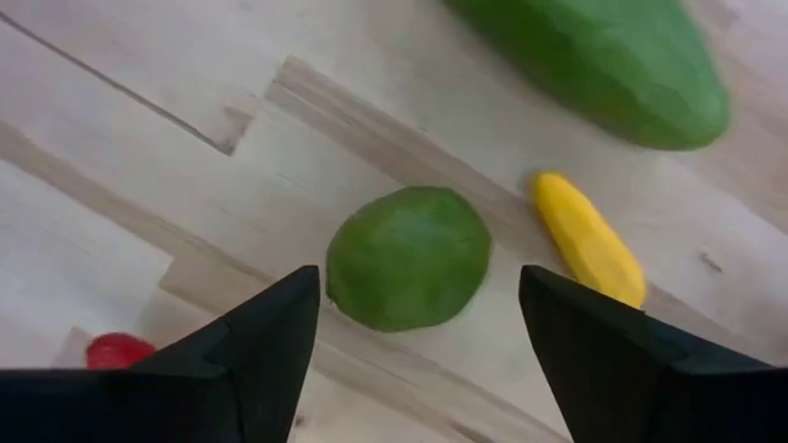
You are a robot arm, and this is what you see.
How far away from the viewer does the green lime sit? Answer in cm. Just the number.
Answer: 11.0
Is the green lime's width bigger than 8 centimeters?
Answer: nope
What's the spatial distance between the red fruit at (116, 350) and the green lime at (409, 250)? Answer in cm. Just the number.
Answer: 9.9
